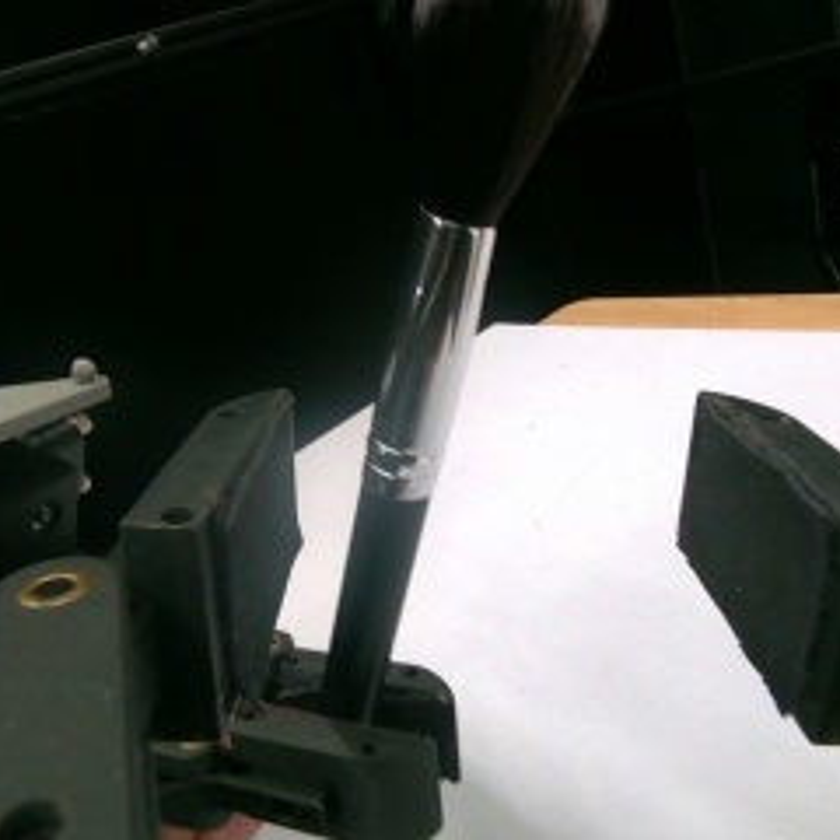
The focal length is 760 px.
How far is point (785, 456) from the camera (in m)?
0.08
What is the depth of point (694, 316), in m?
0.56
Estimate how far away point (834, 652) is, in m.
0.07
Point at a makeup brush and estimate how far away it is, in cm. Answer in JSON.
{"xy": [502, 50], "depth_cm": 7.6}
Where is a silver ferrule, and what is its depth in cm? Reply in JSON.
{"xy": [449, 253], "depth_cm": 11.0}
